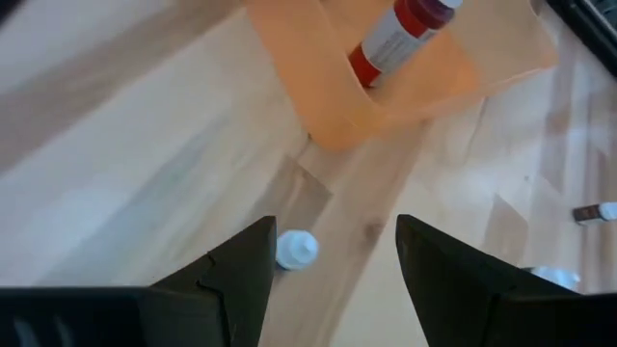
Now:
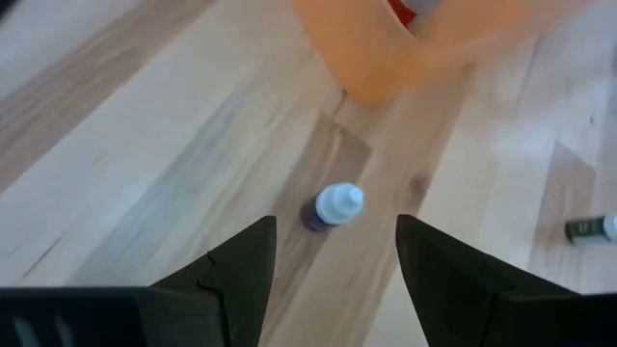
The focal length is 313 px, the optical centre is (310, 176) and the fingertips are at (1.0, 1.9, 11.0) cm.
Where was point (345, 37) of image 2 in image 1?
[314, 89]
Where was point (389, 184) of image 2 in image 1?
[345, 229]
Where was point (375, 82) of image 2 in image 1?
[338, 132]
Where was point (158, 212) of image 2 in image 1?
[115, 243]
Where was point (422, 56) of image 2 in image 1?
[379, 118]
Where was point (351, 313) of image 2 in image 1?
out of view
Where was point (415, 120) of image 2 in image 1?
[374, 167]
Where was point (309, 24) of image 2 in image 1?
[284, 74]
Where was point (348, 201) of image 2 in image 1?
[303, 248]
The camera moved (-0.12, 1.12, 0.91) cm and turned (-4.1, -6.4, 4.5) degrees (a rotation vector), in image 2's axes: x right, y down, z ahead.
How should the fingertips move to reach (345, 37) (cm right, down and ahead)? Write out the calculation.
Match in image 1: (314, 89)
Lens distortion: small
With the camera's turn undone = (314, 89) rotated by (4.1, 6.4, -4.5) degrees = (342, 62)
Parallax in y = 62 - 37 = 25 px
Pixels from centre = 62 - 176 = -114 px
Depth = (focal length * move down - pixels from centre * move ahead) / parallax = (313 * 1.12 - (-114) * 0.91) / 25 = (350.56 - (-103.74)) / 25 = 454.3 / 25 = 18.2 cm
Right of the camera = (x - centre x) * depth / focal length = (345 - 310) * 18.2 / 313 = 2.0 cm
Down from the camera = (y - centre y) * depth / focal length = (37 - 176) * 18.2 / 313 = -8.1 cm
Offset = (right, down, depth) - fingertips = (2.0, -8.1, 18.2) - (1.0, 1.9, 11.0) = (1.0, -10.0, 7.2) cm
If I closed now, would that point be between the fingertips? no
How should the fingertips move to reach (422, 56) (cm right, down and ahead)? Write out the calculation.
Match in image 1: (379, 118)
Lens distortion: small
With the camera's turn undone = (379, 118) rotated by (4.1, 6.4, -4.5) degrees = (412, 85)
Parallax in y = 85 - 56 = 29 px
Pixels from centre = 85 - 176 = -91 px
Depth = (focal length * move down - pixels from centre * move ahead) / parallax = (313 * 1.12 - (-91) * 0.91) / 29 = (350.56 - (-82.81)) / 29 = 433.37 / 29 = 14.9 cm
Right of the camera = (x - centre x) * depth / focal length = (422 - 310) * 14.9 / 313 = 5.3 cm
Down from the camera = (y - centre y) * depth / focal length = (56 - 176) * 14.9 / 313 = -5.7 cm
Offset = (right, down, depth) - fingertips = (5.3, -5.7, 14.9) - (1.0, 1.9, 11.0) = (4.3, -7.6, 3.9) cm
If I closed now, would that point be between the fingertips? no
